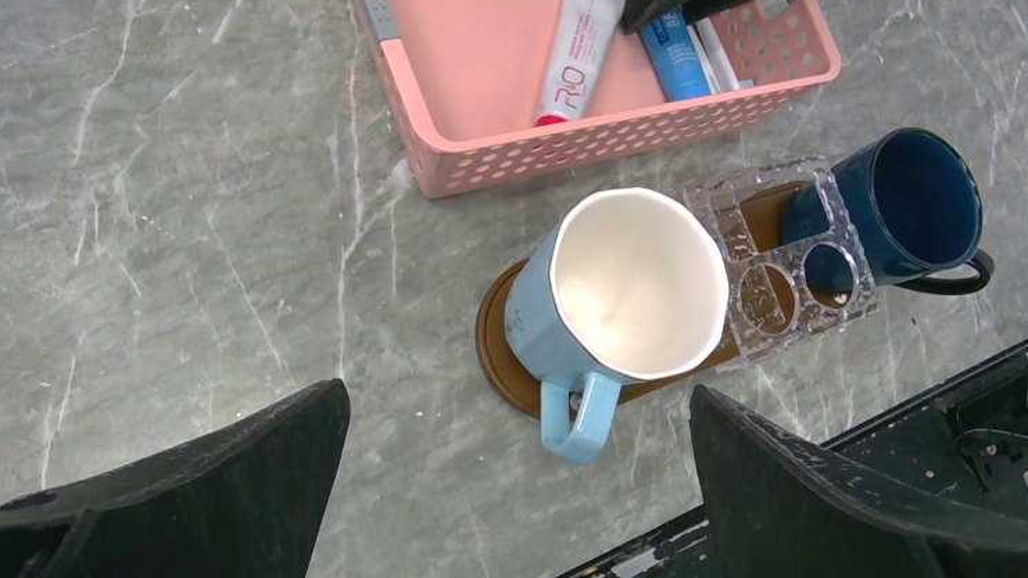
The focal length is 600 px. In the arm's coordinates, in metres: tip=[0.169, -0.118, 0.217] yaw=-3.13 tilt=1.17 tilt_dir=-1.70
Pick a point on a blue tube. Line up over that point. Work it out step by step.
Blue tube: at (674, 53)
Going straight down, the gripper lands at: (408, 442)
Gap right in the picture ≈ 0.161 m
Gap up in the picture ≈ 0.275 m
Picture right, in the arm's axes = (cos(yaw), sin(yaw)) = (cos(-3.13), sin(-3.13)) = (-1.000, -0.012)
Picture up, in the arm's axes = (-sin(yaw), cos(yaw)) = (0.012, -1.000)
Move = gap right · picture right + gap up · picture up = 0.161 · (-1.000, -0.012) + 0.275 · (0.012, -1.000) = (-0.158, -0.277) m
New position = tip + move = (0.169, -0.118) + (-0.158, -0.277) = (0.011, -0.395) m
Distance to move = √((-0.158)² + (-0.277)²) = 0.319 m
Already lined up (within 0.02 m)? 0.319 ≥ 0.02, so no
